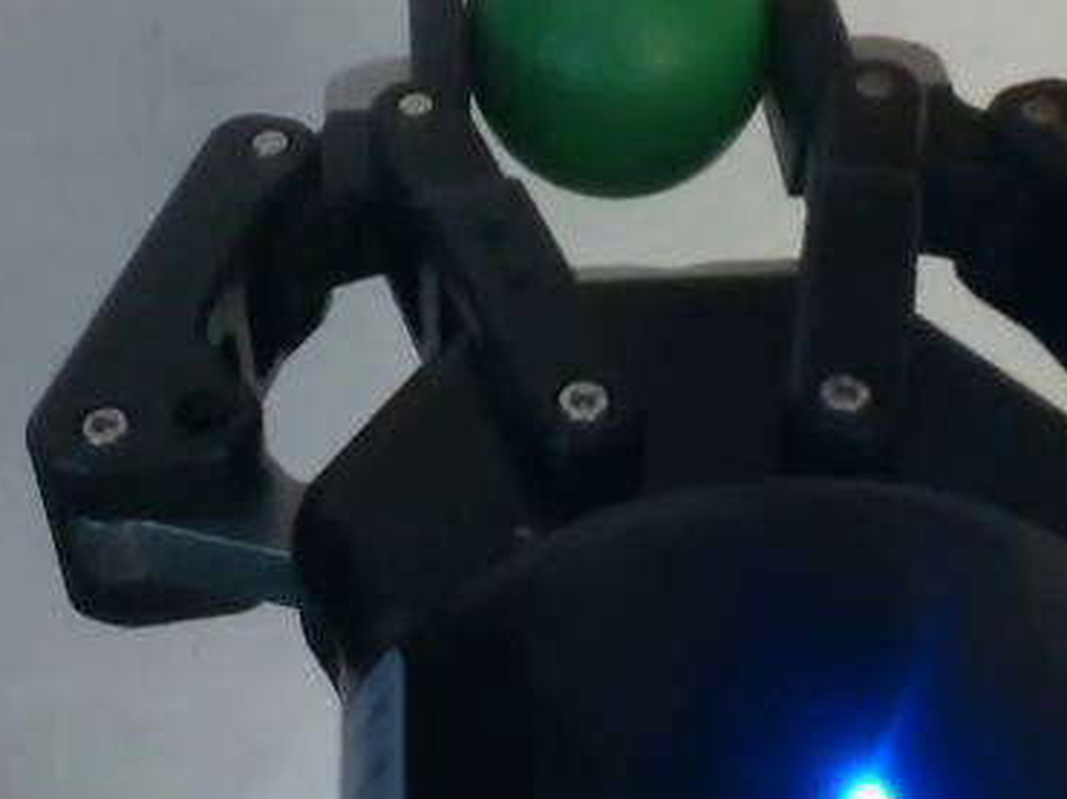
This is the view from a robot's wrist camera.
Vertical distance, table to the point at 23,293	0.000 metres
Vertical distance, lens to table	0.389 metres
